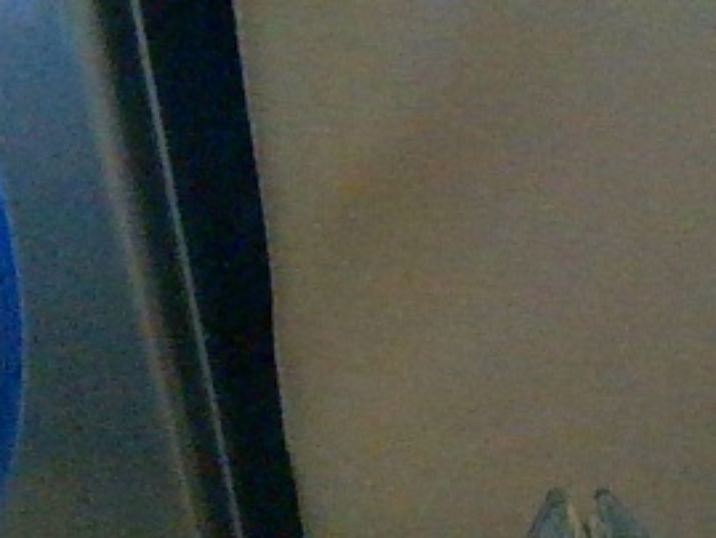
Between the surface at (302, 246) and the surface at (248, 161), the distance is 3.6 cm.
The surface at (296, 105) has a depth from the camera of 32.3 cm.
Straight-line distance, the surface at (296, 105) to the surface at (445, 523): 17.6 cm.
The estimated depth of the surface at (206, 209) from the camera is 35.3 cm.
The surface at (594, 203) and the surface at (145, 179) are 13.7 cm apart.
Along the camera's viewing axis, the surface at (594, 203) is 32.3 cm out.
